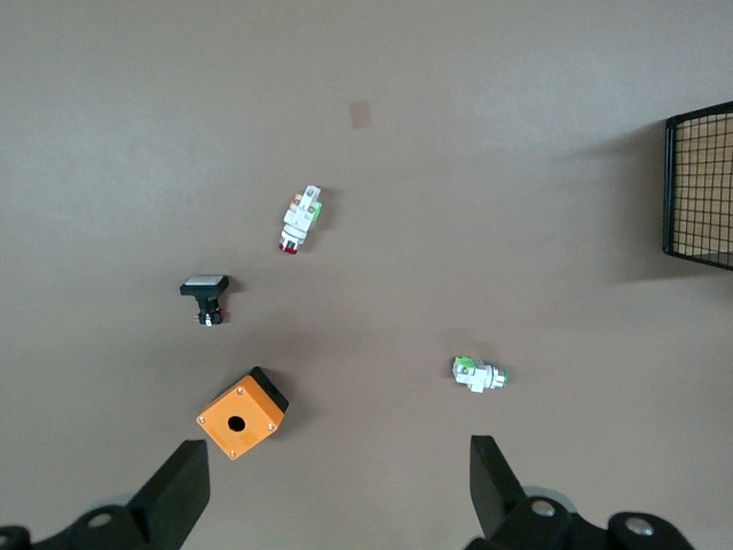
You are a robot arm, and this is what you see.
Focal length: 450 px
The sideways direction that takes the gripper toward the orange box at pixel (241, 415) is left.
Centring the small black button at pixel (206, 295) horizontally in the photo means moving it to the right.
Vertical direction in the photo, the small black button at pixel (206, 295) to the orange box at pixel (241, 415): down.
The correct sideways move for the gripper to line up with the red button at pixel (299, 221) is to the left.
Considering only the image's vertical axis, the way the orange box at pixel (241, 415) lies from the red button at pixel (299, 221) is down.
